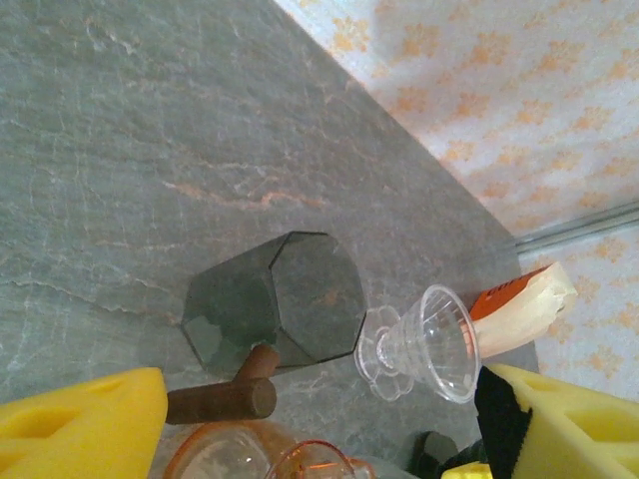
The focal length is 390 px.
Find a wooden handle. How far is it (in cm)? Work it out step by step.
Location: (243, 399)
Endpoints: (219, 384), (222, 420)
Span in pixels = √((222 − 219)² + (420 − 384)²) = 36 px
Actual span ≈ 1.8 cm
Depth = focal length × actual span ÷ span in pixels = 390 × 1.8 ÷ 36 = 19.5 cm
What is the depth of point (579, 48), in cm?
50.7
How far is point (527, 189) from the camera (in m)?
0.753
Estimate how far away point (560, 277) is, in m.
0.562
